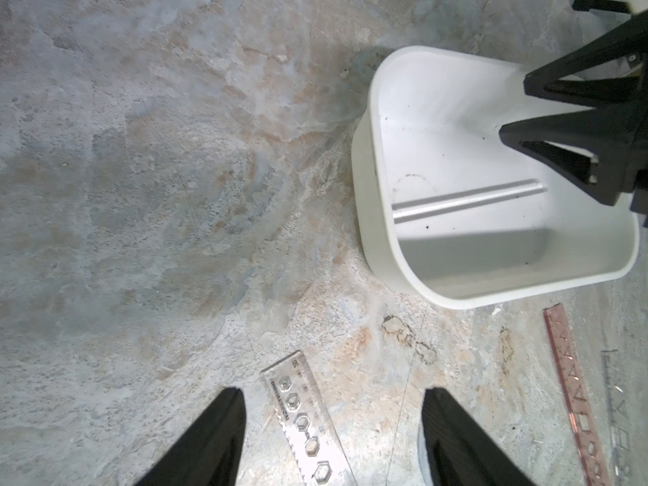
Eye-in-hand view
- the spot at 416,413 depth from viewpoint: 209 millimetres.
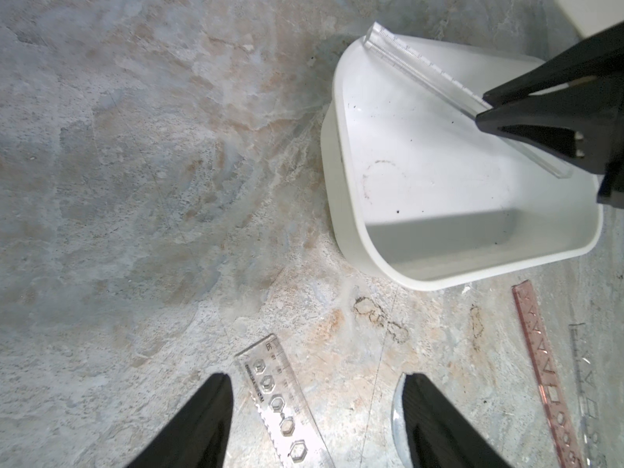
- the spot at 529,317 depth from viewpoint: 267 millimetres.
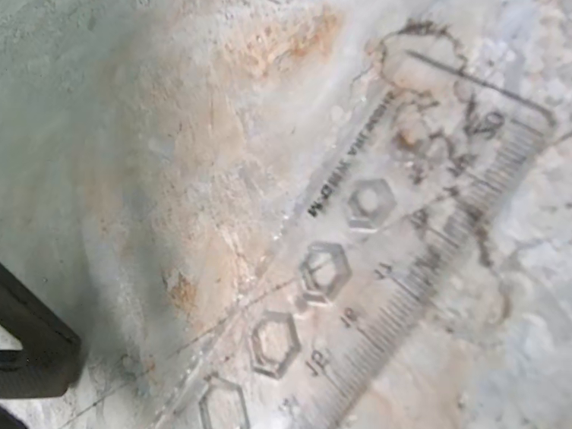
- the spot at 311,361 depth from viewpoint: 94 millimetres.
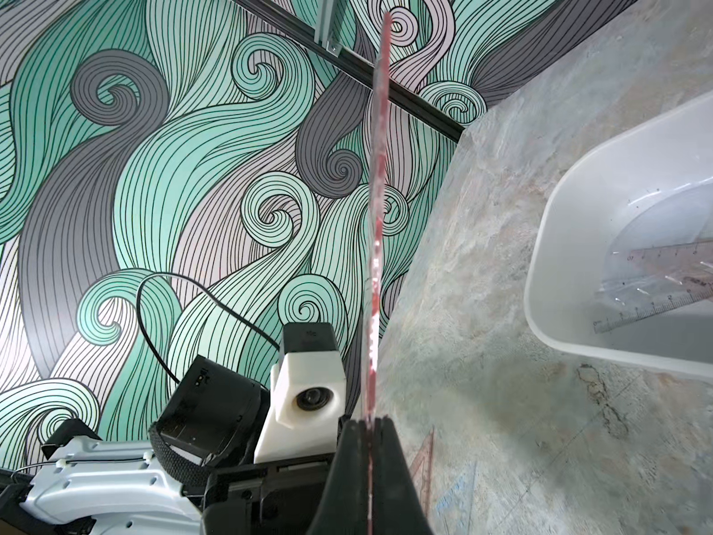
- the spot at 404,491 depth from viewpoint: 67 millimetres.
